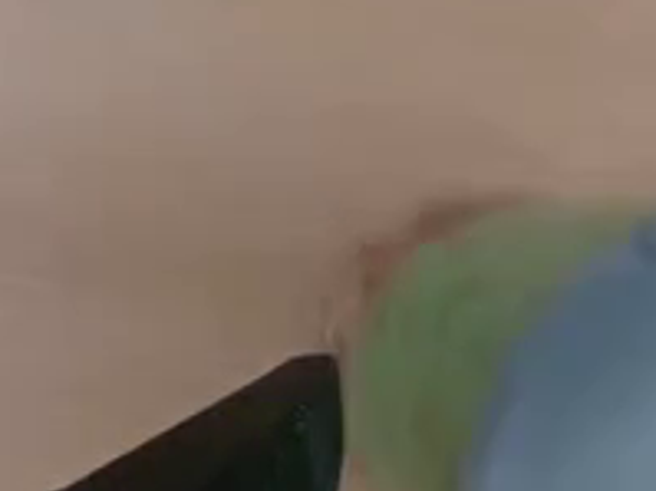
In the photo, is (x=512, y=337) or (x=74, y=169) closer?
(x=512, y=337)

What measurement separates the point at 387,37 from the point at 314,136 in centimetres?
2.2

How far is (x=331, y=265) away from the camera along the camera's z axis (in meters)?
0.190

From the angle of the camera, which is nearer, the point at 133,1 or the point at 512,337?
the point at 512,337

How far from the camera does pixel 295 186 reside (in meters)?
0.188

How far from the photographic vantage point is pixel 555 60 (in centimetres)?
19.4

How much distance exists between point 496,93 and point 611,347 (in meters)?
0.089

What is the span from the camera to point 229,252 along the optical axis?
187 mm

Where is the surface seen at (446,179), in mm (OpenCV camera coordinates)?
(22, -12, 192)

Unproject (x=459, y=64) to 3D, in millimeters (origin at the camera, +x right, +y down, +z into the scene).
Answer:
(24, -33, 191)

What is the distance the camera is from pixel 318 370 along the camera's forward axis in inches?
4.08

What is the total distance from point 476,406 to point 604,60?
0.103 metres

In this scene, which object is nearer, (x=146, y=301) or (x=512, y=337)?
(x=512, y=337)

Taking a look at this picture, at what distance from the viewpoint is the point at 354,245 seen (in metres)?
0.190

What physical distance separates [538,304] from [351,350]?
8.1cm

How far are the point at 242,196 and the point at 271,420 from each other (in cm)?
9.8

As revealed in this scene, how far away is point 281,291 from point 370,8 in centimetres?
5.1

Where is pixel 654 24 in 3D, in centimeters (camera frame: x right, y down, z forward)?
(6.2, -4.3, 19.7)

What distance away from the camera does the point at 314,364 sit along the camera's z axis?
105mm

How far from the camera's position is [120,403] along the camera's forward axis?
185mm

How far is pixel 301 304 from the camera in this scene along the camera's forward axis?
189mm
